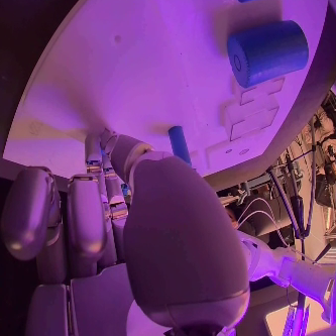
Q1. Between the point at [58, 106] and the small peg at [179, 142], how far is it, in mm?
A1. 127 mm

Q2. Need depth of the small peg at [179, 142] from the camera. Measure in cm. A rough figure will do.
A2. Estimated at 15 cm.

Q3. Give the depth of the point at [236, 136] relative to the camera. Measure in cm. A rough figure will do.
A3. Somewhere near 18 cm.

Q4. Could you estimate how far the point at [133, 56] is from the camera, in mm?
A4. Roughly 87 mm.

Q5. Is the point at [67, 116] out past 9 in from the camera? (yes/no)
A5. no

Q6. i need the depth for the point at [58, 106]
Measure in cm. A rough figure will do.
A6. I'd estimate 9 cm.

